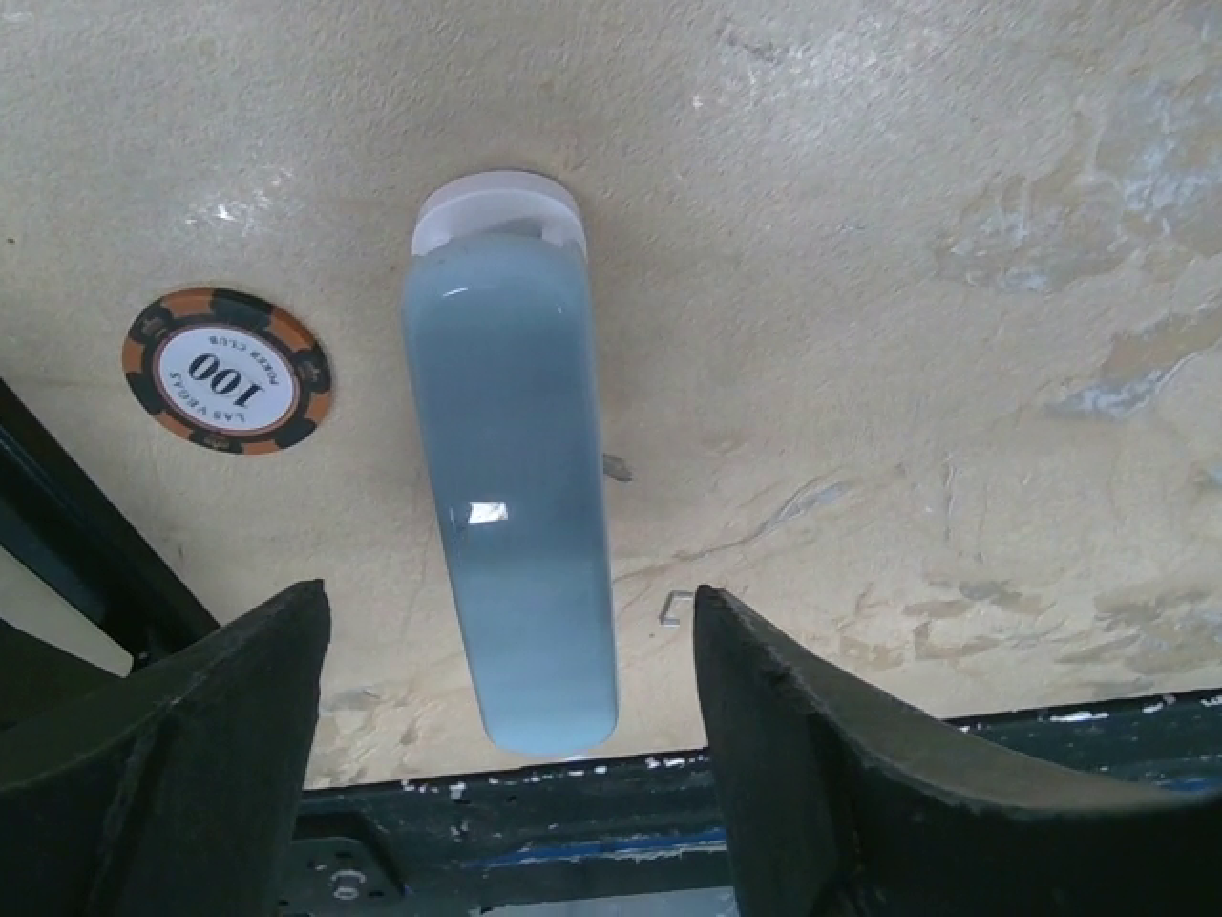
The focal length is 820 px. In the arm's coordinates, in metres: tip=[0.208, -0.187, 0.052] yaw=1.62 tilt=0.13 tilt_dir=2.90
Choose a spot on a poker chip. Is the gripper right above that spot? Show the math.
Poker chip: pixel (224, 362)
Where the gripper would land: (511, 600)
Error right in the image ≈ -0.056 m
Error up in the image ≈ 0.025 m
Image right, in the arm's axes = (cos(yaw), sin(yaw)) = (cos(1.62), sin(1.62)) = (-0.049, 0.999)
Image up, in the arm's axes = (-sin(yaw), cos(yaw)) = (-0.999, -0.049)
Move = error right × image right + error up × image up = -0.056 × (-0.049, 0.999) + 0.025 × (-0.999, -0.049) = (-0.022, -0.057) m
Goal = tip + move = (0.208, -0.187) + (-0.022, -0.057) = (0.186, -0.244) m
Distance to move = √((-0.022)² + (-0.057)²) = 0.061 m
Lined up (within 0.02 m)? 0.061 ≥ 0.02, so no
